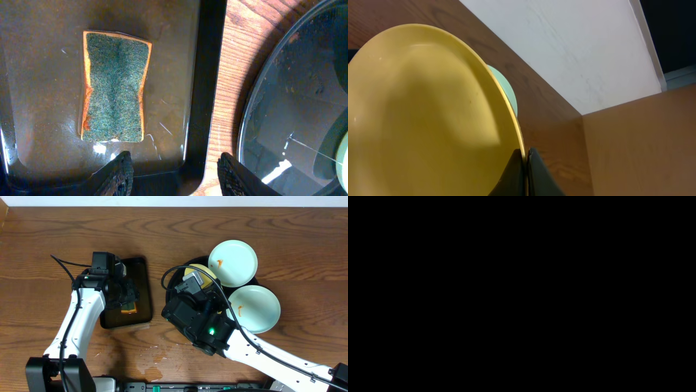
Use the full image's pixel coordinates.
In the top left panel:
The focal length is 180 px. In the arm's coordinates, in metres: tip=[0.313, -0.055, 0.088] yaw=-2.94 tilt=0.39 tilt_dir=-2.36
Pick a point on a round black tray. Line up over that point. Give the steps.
Round black tray: at (294, 108)
Where the gripper would land: (143, 110)
Offset right in the image ≈ 0.210 m
Offset up in the image ≈ -0.017 m
Image right, in the arm's axes = (cos(yaw), sin(yaw)) = (cos(-2.94), sin(-2.94)) = (-0.980, -0.200)
Image up, in the arm's axes = (-sin(yaw), cos(yaw)) = (0.200, -0.980)
Move = offset right × image right + offset up × image up = 0.210 × (-0.980, -0.200) + (-0.017) × (0.200, -0.980) = (-0.209, -0.025) m
Goal = tip + move = (0.313, -0.055) + (-0.209, -0.025) = (0.104, -0.080) m
Distance to move = √((-0.209)² + (-0.025)²) = 0.210 m
Lined up to begin with (within 0.02 m)? 0.210 ≥ 0.02, so no
